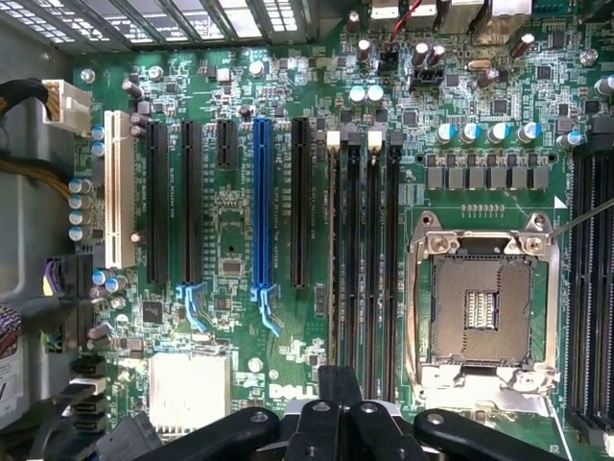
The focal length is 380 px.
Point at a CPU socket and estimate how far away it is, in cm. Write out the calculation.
Pixel: (483, 308)
Opposite edges: (481, 405), (482, 231)
Size in the image = sqrt((482 - 481)^2 + (405 - 231)^2) = 174 px
Real size ≈ 8.9 cm
Depth = focal length * real size / size in the image = 380 * 8.9 / 174 = 19.4 cm
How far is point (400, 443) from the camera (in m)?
0.08
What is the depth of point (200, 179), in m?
0.21
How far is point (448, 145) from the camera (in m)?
0.20
